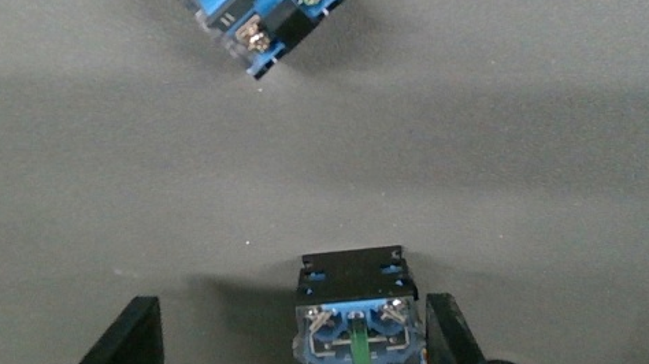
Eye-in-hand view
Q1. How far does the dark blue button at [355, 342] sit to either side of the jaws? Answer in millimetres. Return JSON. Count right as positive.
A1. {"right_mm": 18}

